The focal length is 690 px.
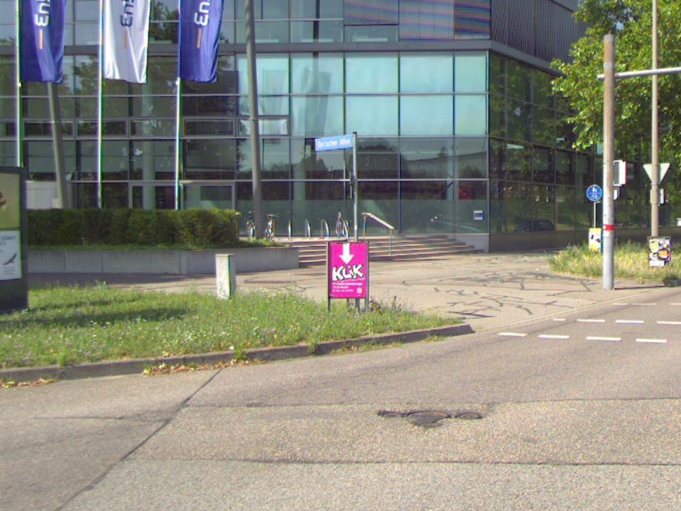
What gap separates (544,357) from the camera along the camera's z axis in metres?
8.46

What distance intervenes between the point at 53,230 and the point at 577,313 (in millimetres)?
16211

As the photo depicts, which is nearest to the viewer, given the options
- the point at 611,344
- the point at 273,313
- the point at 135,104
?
the point at 611,344

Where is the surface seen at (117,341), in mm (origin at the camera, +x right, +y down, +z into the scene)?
(-2749, 1027, 9059)

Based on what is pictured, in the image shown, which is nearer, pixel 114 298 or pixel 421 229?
pixel 114 298

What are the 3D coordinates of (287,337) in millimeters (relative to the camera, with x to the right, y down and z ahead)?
(-681, 1060, 9505)

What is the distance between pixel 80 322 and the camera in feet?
34.2

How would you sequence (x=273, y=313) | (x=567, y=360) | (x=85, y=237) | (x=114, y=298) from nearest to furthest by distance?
(x=567, y=360)
(x=273, y=313)
(x=114, y=298)
(x=85, y=237)

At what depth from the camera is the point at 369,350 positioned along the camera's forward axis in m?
9.35

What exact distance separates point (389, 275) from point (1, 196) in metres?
9.48

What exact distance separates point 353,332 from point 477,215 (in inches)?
914

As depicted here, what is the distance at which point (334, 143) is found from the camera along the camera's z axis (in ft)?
37.5

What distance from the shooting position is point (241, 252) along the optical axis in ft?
71.9

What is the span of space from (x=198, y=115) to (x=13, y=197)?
72.6 feet

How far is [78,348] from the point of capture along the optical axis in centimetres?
854

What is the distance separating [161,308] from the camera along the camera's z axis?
11.4 meters

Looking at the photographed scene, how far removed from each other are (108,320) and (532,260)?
1713 cm

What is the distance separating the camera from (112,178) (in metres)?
34.6

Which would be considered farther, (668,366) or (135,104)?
(135,104)

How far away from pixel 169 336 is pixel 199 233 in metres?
12.2

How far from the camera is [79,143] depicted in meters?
41.1

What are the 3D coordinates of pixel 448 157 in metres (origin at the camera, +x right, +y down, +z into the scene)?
(5.11, -4.46, 32.07)

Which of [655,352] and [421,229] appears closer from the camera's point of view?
[655,352]
